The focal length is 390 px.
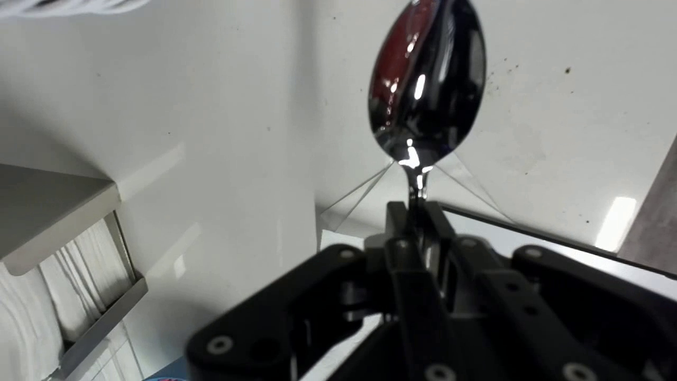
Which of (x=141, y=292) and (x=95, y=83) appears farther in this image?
(x=141, y=292)

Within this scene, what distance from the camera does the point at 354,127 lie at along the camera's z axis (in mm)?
293

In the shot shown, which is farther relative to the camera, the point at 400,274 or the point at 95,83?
the point at 95,83

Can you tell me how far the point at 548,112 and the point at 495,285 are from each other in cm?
19.9

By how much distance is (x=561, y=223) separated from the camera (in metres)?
0.29

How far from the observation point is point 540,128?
0.859ft

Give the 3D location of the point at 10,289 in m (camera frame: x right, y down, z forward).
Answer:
(-0.248, 0.073, 0.291)

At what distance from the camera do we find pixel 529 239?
0.30m

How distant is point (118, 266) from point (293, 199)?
199 mm

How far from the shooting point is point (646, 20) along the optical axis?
0.22m

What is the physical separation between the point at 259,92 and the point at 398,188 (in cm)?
13.0

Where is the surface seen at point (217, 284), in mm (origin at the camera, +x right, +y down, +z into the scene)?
(-132, 98, 413)

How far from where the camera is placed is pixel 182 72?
305 mm

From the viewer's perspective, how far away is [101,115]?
34.4 cm

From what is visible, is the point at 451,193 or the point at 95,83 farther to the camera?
the point at 95,83

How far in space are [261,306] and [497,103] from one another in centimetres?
22.4

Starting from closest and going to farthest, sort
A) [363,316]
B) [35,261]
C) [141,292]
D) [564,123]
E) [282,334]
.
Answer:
[282,334], [363,316], [564,123], [35,261], [141,292]

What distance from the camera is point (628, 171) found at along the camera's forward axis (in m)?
0.26

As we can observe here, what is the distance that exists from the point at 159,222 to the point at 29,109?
0.505ft

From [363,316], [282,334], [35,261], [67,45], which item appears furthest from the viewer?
[67,45]

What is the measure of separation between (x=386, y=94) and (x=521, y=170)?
0.17 meters

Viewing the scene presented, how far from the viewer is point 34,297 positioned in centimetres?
30.3

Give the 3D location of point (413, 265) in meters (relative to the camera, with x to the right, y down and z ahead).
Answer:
(0.022, 0.022, 0.118)
